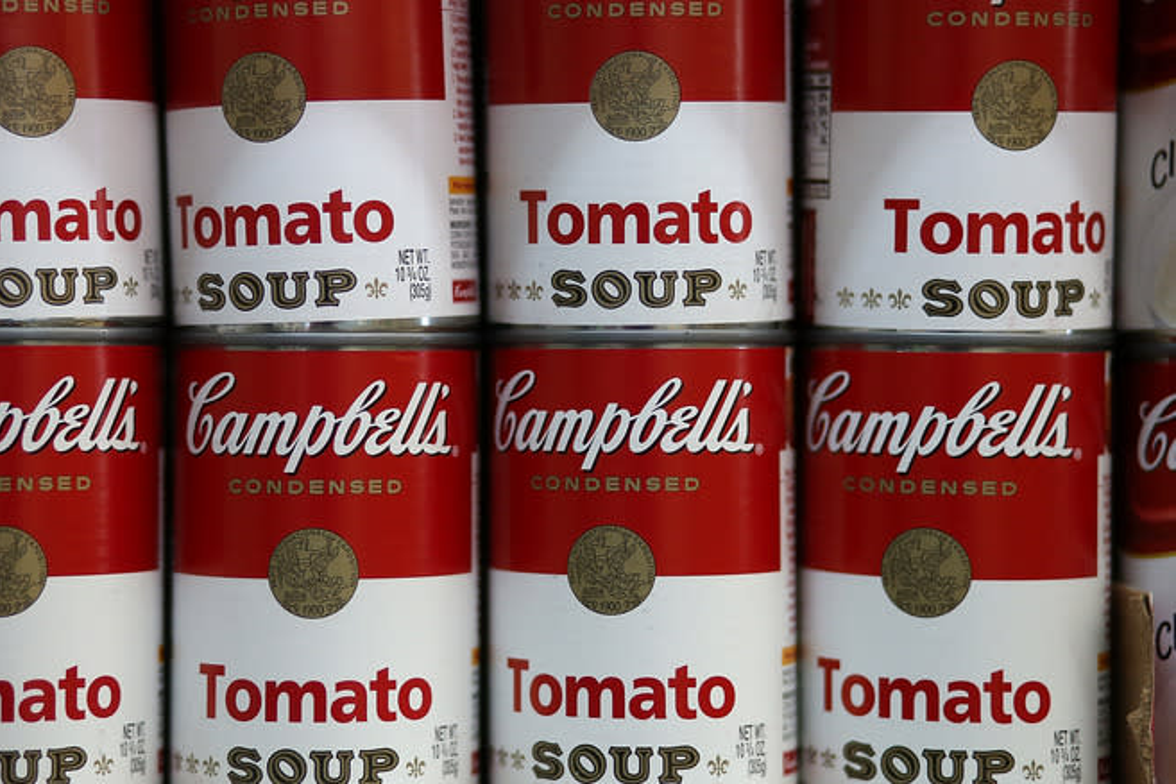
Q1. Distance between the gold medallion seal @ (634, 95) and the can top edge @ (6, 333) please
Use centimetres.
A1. 14.3 cm

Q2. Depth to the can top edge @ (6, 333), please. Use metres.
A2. 0.460 m

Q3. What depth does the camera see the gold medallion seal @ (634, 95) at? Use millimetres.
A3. 461 mm

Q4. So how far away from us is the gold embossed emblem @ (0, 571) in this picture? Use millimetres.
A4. 461 mm

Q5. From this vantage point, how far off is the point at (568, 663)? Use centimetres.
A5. 47.1 cm

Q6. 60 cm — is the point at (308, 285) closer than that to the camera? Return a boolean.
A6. true

